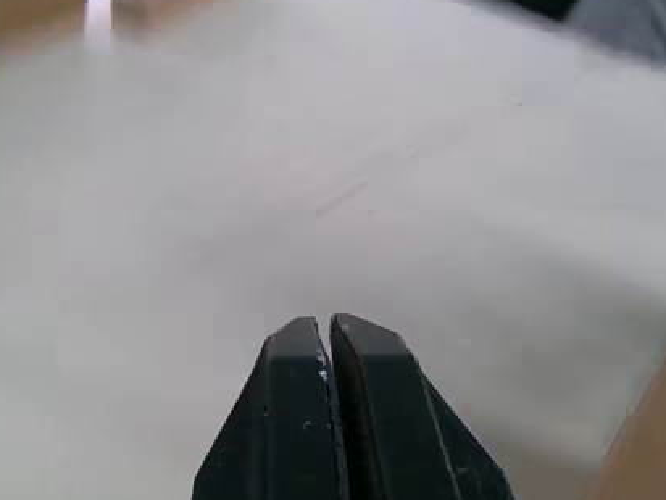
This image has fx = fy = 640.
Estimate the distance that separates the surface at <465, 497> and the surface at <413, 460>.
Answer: roughly 0.006 metres
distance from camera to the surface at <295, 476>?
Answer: Estimated at 0.060 metres.
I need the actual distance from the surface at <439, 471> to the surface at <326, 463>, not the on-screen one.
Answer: About 0.011 metres apart.
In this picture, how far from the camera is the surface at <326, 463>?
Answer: Looks like 0.062 metres.
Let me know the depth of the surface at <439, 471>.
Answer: Depth: 0.062 metres.
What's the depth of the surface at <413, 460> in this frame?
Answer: I'd estimate 0.063 metres.
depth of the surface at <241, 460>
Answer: It's 0.064 metres away.
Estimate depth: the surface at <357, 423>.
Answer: 0.069 metres or so.
